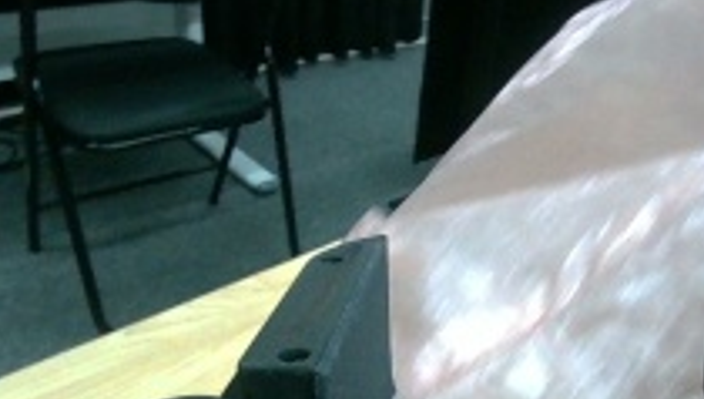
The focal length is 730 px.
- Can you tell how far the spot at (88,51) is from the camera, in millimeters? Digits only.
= 1551
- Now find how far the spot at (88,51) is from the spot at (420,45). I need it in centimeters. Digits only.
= 165.1
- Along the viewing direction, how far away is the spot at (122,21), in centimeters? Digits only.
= 187.6
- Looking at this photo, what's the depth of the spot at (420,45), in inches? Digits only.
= 116.9
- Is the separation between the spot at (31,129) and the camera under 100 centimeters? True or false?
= false
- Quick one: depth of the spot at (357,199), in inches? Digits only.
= 76.5
